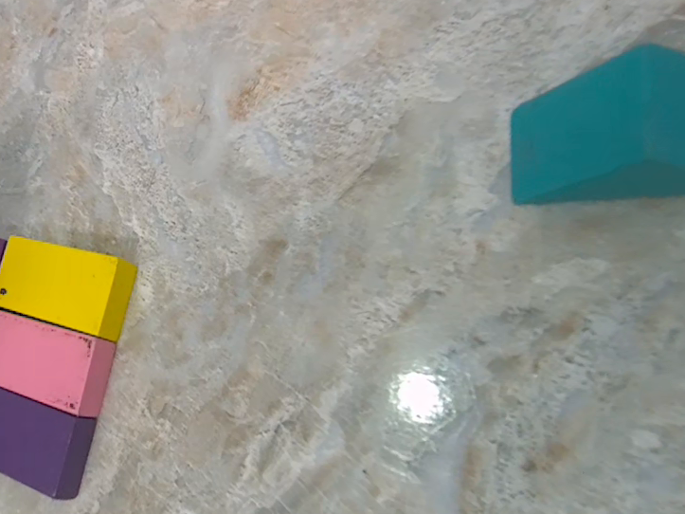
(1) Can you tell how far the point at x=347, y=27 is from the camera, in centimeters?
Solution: 25.5
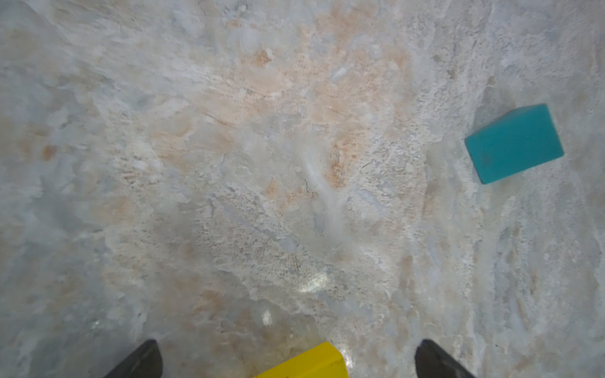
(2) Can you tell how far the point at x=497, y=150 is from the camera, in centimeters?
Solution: 16.5
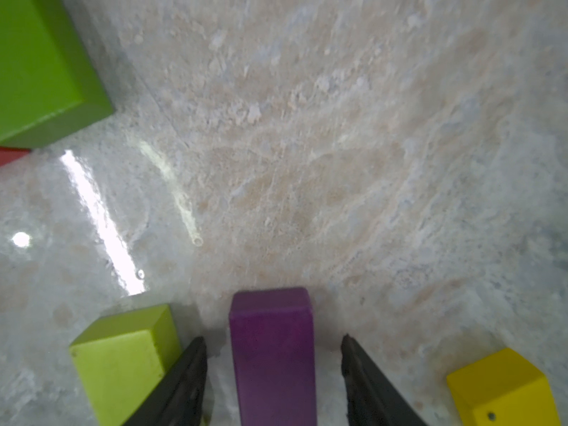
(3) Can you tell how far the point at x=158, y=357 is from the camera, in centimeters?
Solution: 8.1
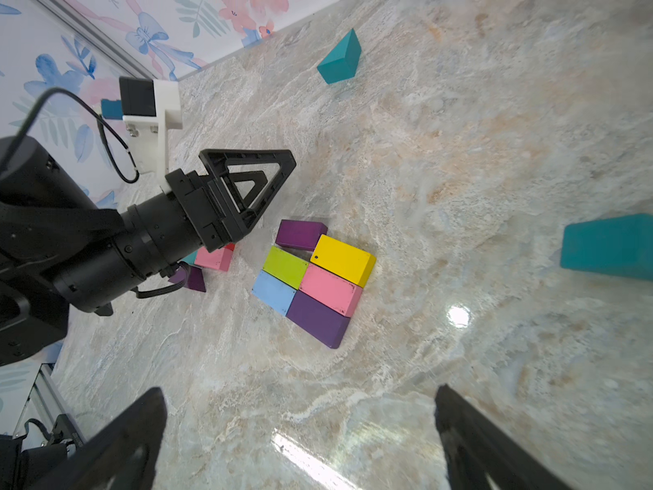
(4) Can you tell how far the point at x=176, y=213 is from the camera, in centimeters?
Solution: 22.1
